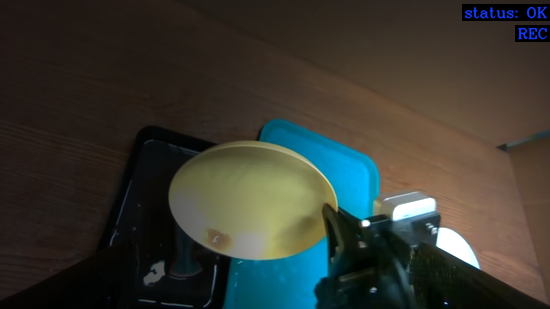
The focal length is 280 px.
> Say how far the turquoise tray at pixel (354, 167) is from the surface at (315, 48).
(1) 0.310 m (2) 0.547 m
(1)
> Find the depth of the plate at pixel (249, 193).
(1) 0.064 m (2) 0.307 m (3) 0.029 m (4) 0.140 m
(2)
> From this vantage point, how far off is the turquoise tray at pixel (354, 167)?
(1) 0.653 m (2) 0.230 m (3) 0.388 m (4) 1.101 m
(1)
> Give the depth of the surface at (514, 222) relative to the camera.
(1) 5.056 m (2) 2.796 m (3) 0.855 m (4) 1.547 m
(3)
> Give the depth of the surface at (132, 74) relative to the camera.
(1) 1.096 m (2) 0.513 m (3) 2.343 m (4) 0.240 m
(2)
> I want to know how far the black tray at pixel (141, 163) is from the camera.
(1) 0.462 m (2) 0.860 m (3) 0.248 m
(1)
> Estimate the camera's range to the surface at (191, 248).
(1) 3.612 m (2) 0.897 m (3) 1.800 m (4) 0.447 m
(4)
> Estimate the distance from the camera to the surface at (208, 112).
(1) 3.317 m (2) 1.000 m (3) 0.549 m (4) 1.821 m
(3)
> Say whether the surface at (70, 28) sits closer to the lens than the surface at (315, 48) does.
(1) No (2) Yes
(2)
